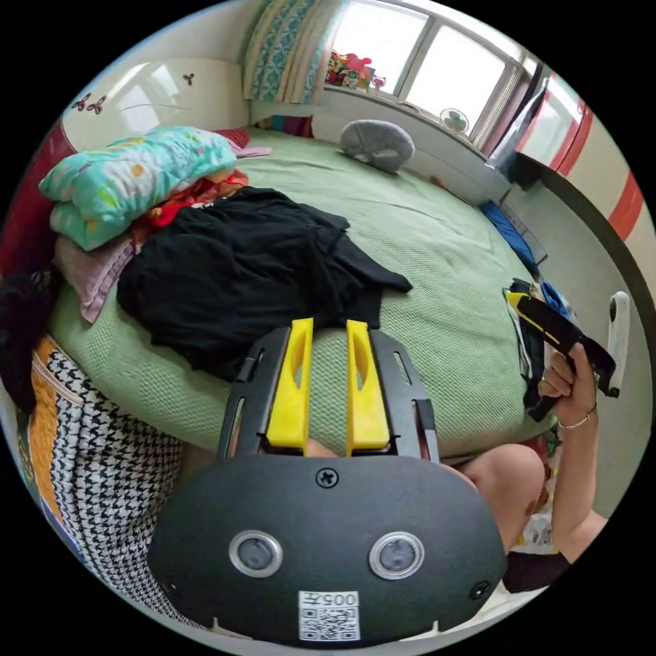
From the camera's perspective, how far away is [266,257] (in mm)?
252

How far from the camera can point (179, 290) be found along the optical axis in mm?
200

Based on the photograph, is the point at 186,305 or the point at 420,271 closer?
the point at 186,305

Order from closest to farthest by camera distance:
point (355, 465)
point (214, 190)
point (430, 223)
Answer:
1. point (355, 465)
2. point (214, 190)
3. point (430, 223)

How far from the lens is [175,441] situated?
1.139 ft

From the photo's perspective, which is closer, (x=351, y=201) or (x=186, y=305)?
(x=186, y=305)

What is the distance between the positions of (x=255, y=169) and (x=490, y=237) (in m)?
1.10

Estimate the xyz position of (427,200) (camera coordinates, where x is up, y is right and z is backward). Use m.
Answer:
(0.589, 0.426, -0.671)

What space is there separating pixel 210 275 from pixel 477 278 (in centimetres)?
61.0

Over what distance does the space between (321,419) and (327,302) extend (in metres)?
0.15

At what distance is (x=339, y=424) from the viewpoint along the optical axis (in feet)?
0.70

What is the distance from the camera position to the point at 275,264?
0.808 ft

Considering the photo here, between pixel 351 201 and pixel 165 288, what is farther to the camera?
pixel 351 201

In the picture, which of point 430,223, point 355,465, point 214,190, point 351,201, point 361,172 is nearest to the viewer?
point 355,465

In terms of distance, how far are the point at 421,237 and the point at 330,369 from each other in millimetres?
423

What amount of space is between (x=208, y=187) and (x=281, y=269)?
0.34m

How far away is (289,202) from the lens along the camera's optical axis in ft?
1.08

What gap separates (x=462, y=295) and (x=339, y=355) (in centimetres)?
33.4

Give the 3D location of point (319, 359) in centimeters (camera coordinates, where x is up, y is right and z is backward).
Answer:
(-3.2, -1.5, -23.8)

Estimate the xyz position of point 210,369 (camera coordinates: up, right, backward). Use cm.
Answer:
(-4.0, -13.3, -18.4)

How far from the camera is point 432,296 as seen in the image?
337mm

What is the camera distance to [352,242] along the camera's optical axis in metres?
0.32

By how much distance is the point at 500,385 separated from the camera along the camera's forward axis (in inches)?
11.12
